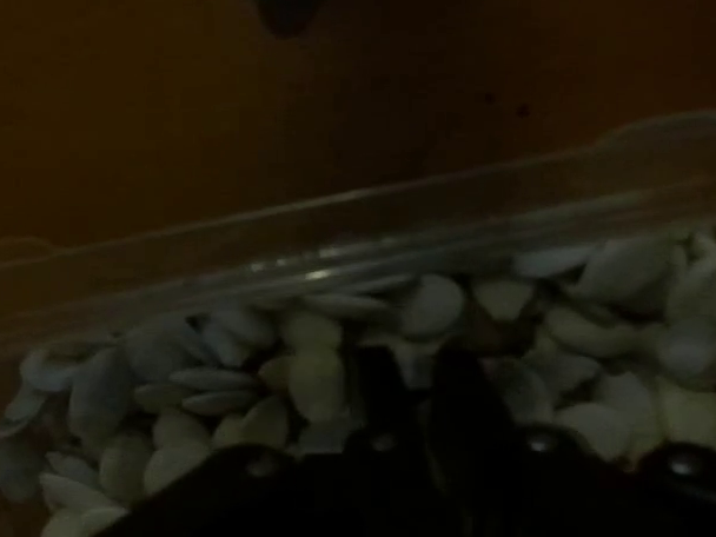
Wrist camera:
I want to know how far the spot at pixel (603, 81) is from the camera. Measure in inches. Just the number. 7.3
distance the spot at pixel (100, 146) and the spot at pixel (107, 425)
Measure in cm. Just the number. 6.3
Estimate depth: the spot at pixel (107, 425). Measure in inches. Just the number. 6.8
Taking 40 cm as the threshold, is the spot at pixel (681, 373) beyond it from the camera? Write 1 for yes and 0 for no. 0
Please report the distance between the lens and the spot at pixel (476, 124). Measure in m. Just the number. 0.188
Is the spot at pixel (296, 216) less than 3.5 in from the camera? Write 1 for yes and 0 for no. 0
